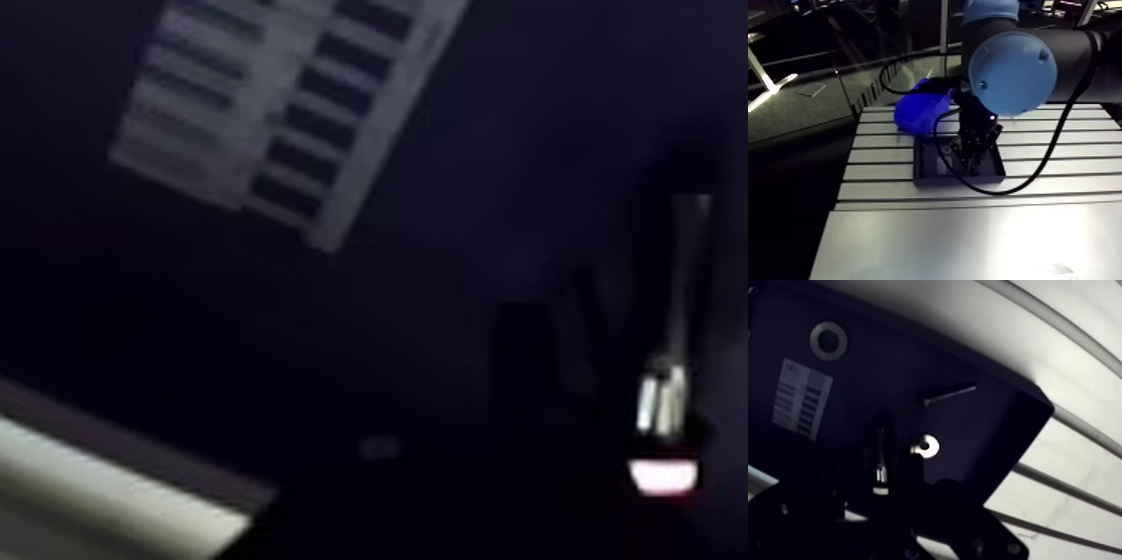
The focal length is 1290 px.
Q: How far away does the spot at pixel (132, 159) sit from the point where this was shot?
a. 18.1 cm
b. 26.7 cm
c. 12.2 cm
A: a
Q: Please tell me the depth of the spot at pixel (652, 356) as seen from the camera.
a. 5.7 cm
b. 18.2 cm
c. 10.2 cm
d. 3.2 cm
A: b
Q: What's nearer the camera in this picture, the spot at pixel (373, 209) or the spot at pixel (253, 494)?
a. the spot at pixel (373, 209)
b. the spot at pixel (253, 494)
A: a
Q: Taking 40 cm as the threshold, is the spot at pixel (192, 276) beyond it from the camera?
a. No
b. Yes
A: a
Q: what depth is the spot at pixel (212, 1) at
a. 11.6 cm
b. 16.6 cm
c. 8.0 cm
A: b
